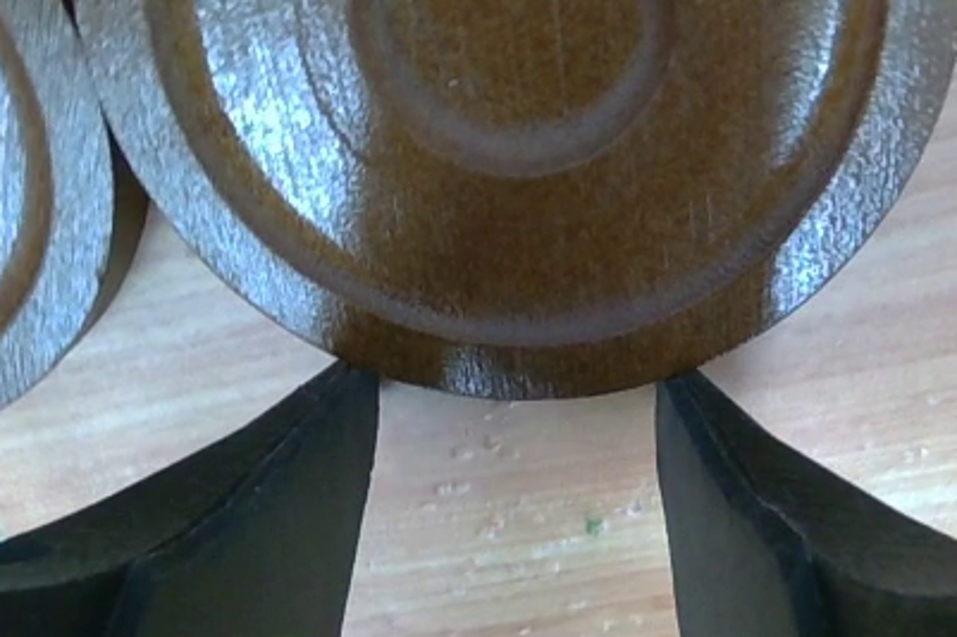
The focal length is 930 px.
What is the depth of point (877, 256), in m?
0.14
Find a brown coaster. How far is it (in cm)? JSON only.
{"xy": [521, 22], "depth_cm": 11.8}
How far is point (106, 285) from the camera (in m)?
0.14
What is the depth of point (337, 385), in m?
0.13
